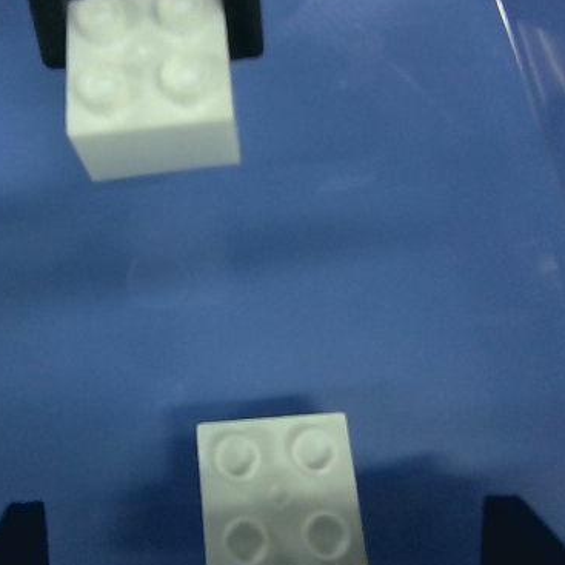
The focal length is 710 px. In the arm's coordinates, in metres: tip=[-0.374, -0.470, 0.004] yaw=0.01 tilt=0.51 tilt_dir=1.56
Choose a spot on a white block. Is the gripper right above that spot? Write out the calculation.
White block: at (277, 474)
Spot straight below the gripper: (259, 514)
Error right in the image ≈ 0.003 m
Error up in the image ≈ 0.006 m
Image right, in the arm's axes = (cos(yaw), sin(yaw)) = (cos(0.01), sin(0.01)) = (1.000, 0.010)
Image up, in the arm's axes = (-sin(yaw), cos(yaw)) = (-0.010, 1.000)
Move = error right * image right + error up * image up = 0.003 * (1.000, 0.010) + 0.006 * (-0.010, 1.000) = (0.003, 0.006) m
New position = tip + move = (-0.374, -0.470) + (0.003, 0.006) = (-0.371, -0.464) m
Length of the move = sqrt(0.003^2 + 0.006^2) = 0.007 m
Lined up (within 0.02 m)? 0.007 < 0.02, so yes
